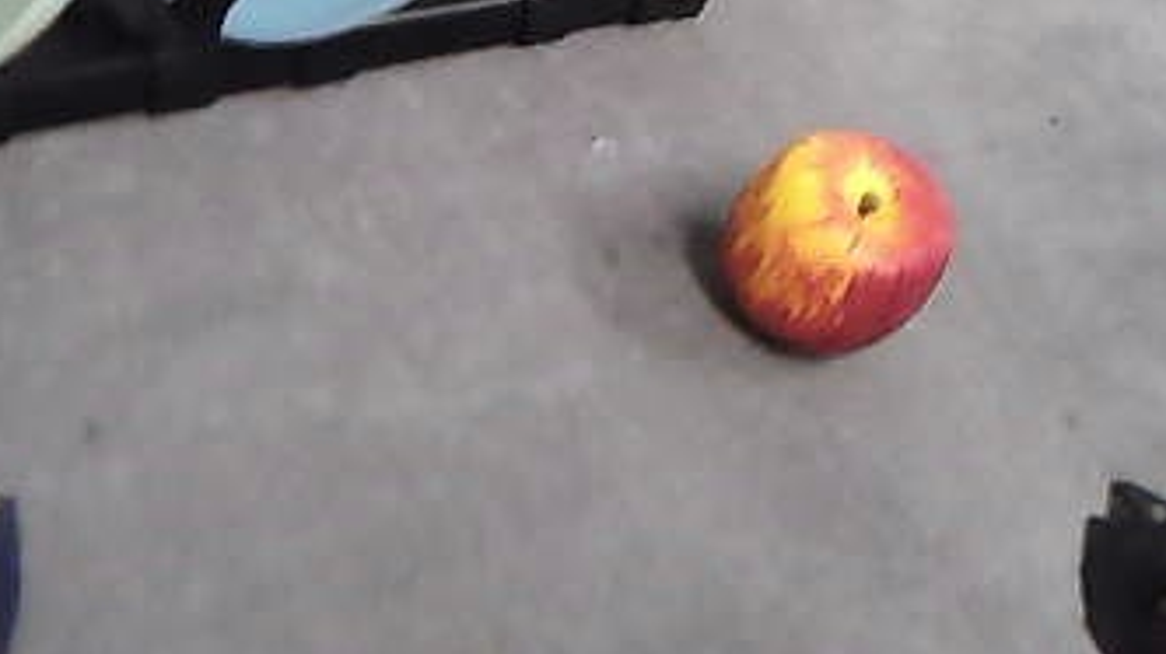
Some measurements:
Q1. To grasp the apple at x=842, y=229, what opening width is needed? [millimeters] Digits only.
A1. 69

